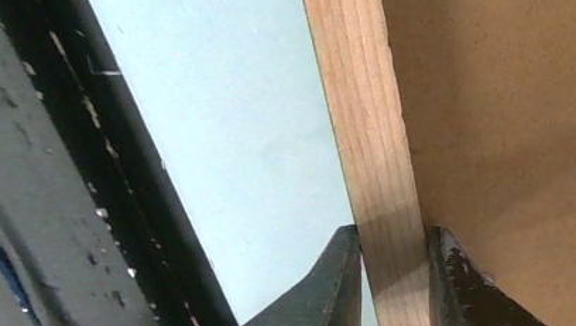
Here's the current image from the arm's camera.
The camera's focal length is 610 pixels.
camera depth of point (100, 154): 10.9 in.
point (370, 50) to point (507, 52) dist: 1.8 in.
point (428, 181) z-depth: 6.3 in.
dist point (100, 154) to point (163, 256): 2.2 in.
